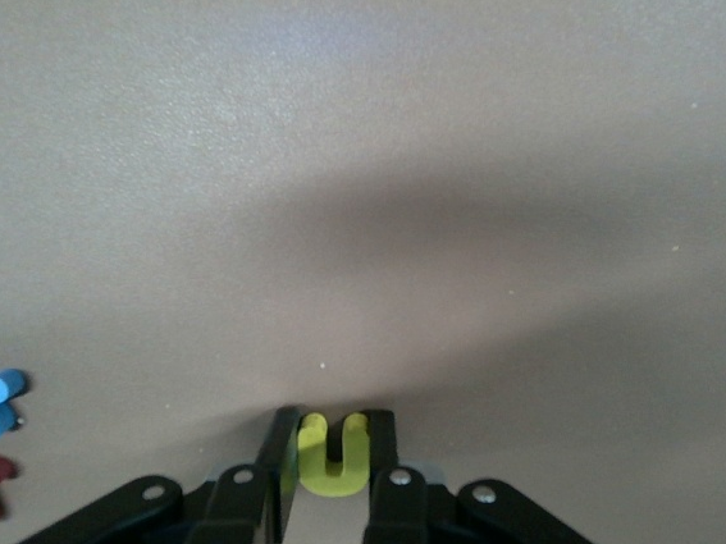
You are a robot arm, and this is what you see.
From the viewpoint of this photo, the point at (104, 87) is 14.0 cm away.
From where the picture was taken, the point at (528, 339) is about 15.3 cm away.
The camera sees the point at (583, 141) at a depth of 14.0 cm.
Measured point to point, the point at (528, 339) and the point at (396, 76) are 8.8 cm apart.
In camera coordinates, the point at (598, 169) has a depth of 14.2 cm.
